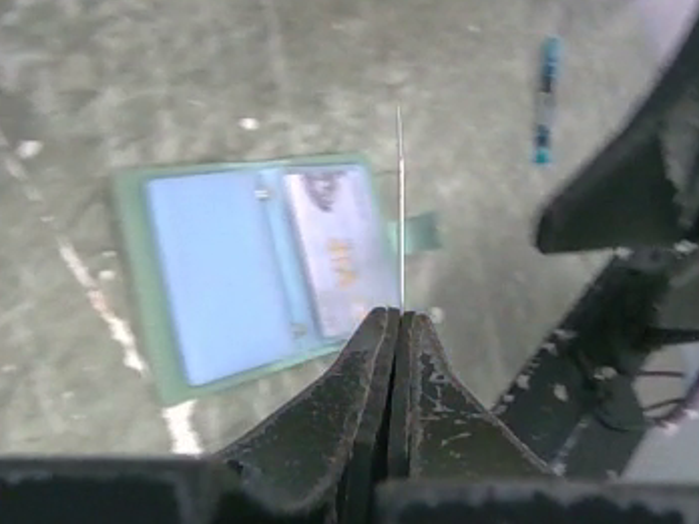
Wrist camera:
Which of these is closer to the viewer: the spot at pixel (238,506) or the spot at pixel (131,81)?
spot at pixel (238,506)
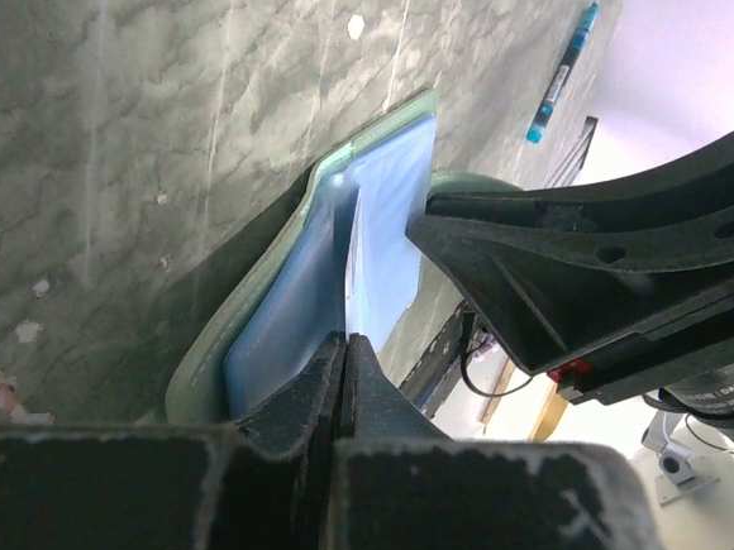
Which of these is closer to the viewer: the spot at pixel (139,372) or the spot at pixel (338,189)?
spot at pixel (139,372)
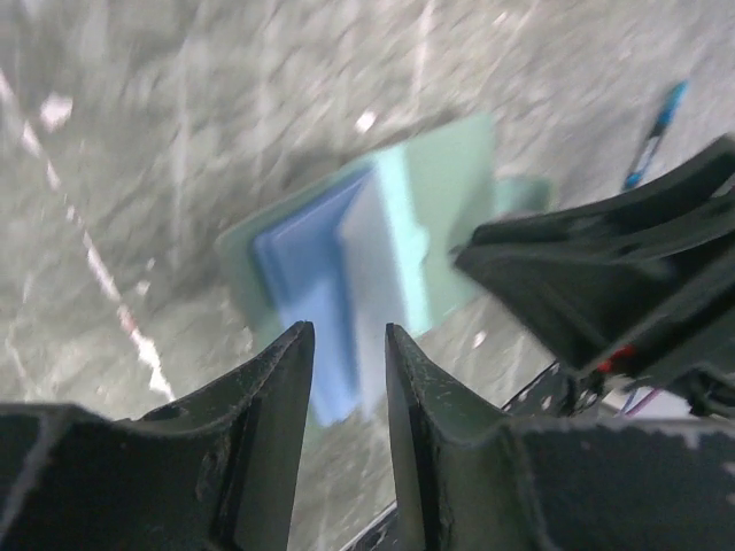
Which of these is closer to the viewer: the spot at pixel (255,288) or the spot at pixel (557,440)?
spot at pixel (557,440)
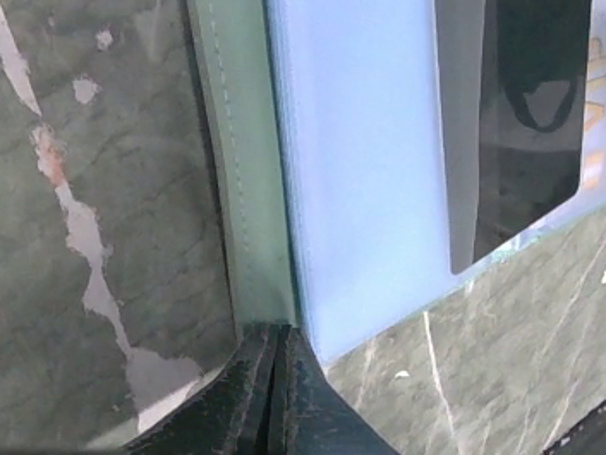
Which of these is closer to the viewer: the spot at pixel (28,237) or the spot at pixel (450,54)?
spot at pixel (28,237)
